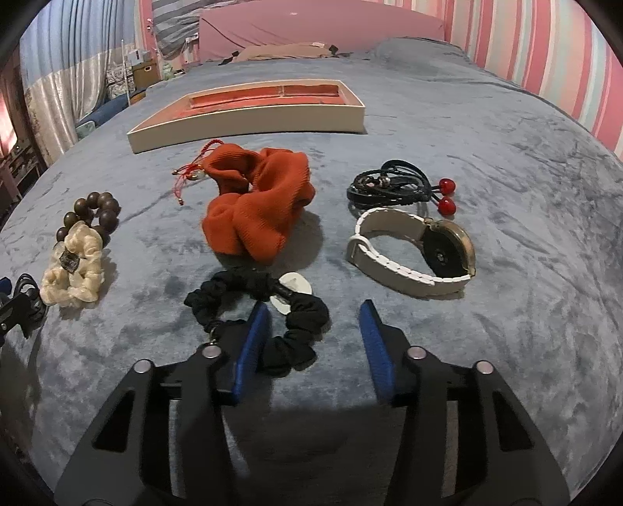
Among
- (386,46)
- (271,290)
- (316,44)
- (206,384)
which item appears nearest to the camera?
(206,384)

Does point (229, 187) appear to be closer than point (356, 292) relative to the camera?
No

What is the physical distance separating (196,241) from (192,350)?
7.8cm

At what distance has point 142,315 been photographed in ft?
0.366

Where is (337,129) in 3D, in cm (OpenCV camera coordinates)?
(3.2, -14.6, 27.0)

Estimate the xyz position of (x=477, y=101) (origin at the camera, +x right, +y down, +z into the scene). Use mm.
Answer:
(414, -366, 408)

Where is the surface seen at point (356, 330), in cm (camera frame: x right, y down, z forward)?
(2.3, 4.2, 11.6)

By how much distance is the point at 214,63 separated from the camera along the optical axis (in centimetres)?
122.2

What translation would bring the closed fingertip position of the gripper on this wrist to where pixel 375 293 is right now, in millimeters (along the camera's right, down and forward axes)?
(35, -10, 3)

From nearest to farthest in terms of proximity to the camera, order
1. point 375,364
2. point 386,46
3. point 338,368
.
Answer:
point 375,364 → point 338,368 → point 386,46

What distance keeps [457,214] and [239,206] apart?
0.177 m

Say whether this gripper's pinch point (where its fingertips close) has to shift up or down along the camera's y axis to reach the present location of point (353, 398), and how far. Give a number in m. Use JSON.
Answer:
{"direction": "down", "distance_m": 0.031}

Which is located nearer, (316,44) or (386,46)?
(386,46)

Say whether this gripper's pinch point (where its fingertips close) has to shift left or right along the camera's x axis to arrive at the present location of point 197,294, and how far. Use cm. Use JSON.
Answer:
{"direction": "left", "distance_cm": 5.9}

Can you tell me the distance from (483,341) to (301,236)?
0.135m

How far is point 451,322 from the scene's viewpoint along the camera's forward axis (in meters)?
0.118

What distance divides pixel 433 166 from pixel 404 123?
0.134 meters

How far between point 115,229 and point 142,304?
0.101m

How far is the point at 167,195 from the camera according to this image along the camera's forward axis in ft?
0.603

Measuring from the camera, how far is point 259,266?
0.142 metres

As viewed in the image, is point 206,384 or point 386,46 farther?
point 386,46

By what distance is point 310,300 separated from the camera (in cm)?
11.4

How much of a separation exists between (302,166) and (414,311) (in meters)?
0.100

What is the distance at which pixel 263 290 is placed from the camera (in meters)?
0.124

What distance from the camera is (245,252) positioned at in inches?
5.11

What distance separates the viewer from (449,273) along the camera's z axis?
0.134 m

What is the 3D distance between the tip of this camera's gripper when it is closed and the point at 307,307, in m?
0.019
